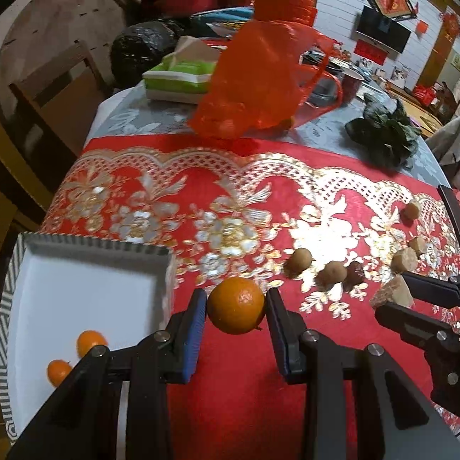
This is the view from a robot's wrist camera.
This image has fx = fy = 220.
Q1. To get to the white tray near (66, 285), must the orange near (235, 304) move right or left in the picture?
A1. Left

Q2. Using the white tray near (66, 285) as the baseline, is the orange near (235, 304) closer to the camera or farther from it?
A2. Closer

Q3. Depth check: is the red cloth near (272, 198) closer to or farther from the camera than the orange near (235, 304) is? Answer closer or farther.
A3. Farther

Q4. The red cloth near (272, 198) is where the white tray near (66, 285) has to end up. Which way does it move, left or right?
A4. Right

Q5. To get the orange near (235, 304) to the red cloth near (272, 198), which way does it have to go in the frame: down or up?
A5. Up

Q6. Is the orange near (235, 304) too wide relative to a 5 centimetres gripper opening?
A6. No

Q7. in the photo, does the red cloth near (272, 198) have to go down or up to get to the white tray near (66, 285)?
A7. Down

